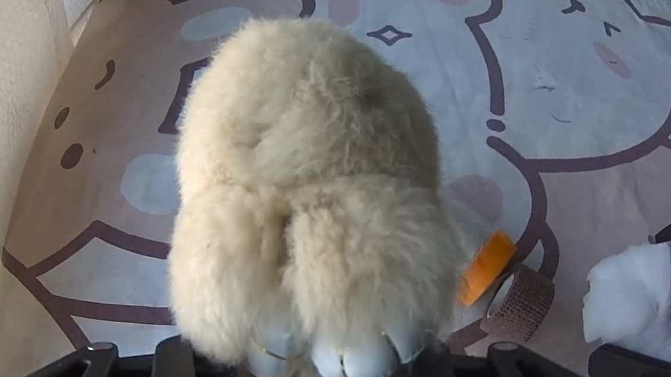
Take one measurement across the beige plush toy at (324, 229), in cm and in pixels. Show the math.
Physical size ≈ 6.6 cm
Edge pixels: (175, 224), (458, 234)
Size in pixels = sqrt((458 - 175)^2 + (234 - 224)^2) = 283 px
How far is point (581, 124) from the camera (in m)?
0.297
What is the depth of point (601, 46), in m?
0.336
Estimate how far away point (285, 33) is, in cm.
10.7
